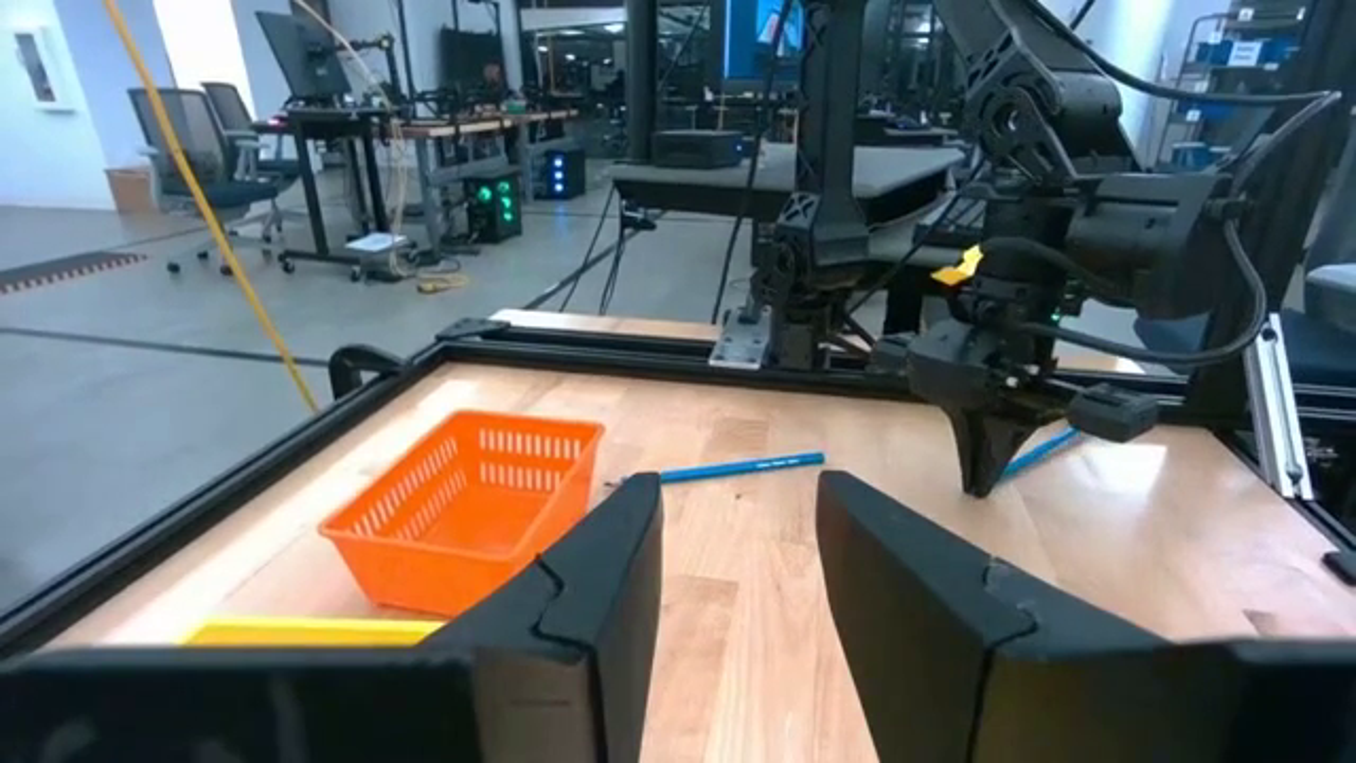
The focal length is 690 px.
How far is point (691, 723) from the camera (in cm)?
31.5
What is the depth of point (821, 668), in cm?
34.6
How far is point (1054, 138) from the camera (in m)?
0.389
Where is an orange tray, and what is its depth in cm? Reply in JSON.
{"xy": [473, 505], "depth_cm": 47.3}
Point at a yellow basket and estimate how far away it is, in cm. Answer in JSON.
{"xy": [327, 628], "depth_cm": 29.4}
